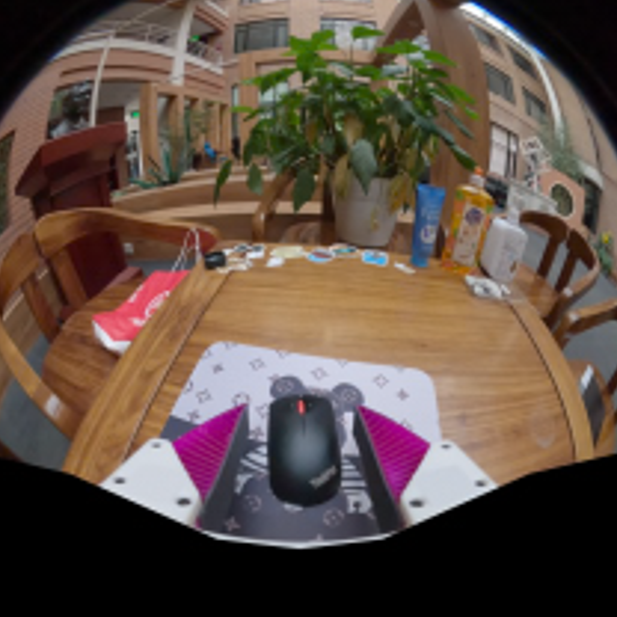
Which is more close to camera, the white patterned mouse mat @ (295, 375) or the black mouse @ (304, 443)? black mouse
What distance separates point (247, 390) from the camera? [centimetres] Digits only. 24.1
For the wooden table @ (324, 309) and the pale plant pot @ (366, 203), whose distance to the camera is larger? pale plant pot
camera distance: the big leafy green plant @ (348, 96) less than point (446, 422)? No.
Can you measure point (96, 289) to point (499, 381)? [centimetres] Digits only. 170.8
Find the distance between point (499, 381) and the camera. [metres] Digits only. 0.247
